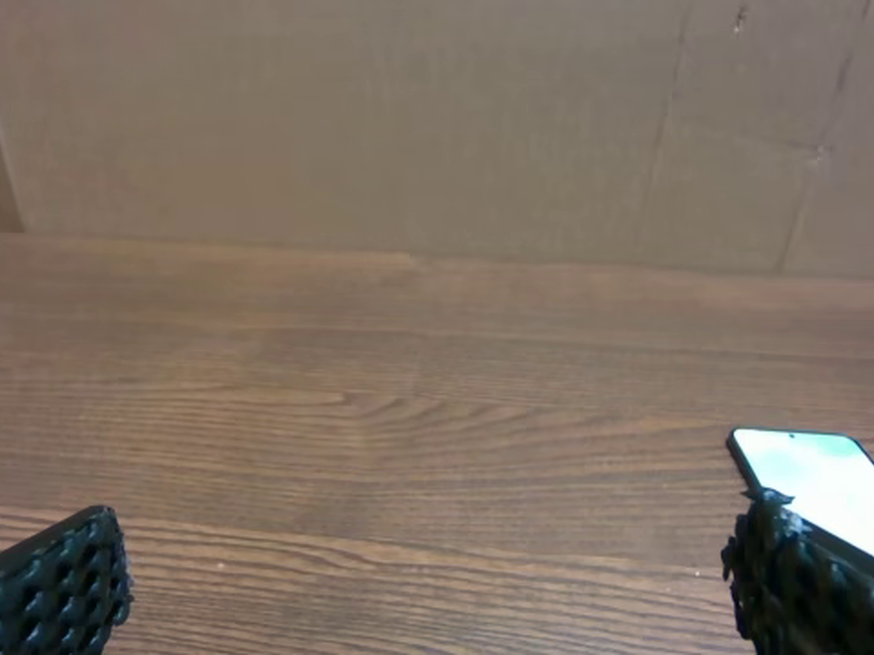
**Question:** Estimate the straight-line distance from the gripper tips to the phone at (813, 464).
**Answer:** approx 342 mm

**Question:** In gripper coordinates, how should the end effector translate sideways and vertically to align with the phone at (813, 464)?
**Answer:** right by 233 mm, then down by 149 mm

